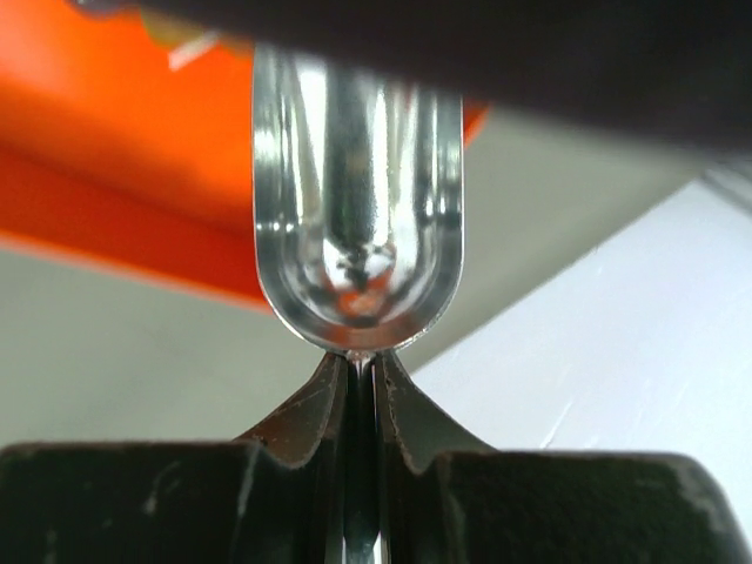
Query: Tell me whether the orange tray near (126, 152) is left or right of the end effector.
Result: left
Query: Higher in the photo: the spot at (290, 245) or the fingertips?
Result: the spot at (290, 245)
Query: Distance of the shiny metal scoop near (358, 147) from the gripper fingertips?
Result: 62 millimeters
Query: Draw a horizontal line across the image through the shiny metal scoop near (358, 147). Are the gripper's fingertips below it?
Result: yes
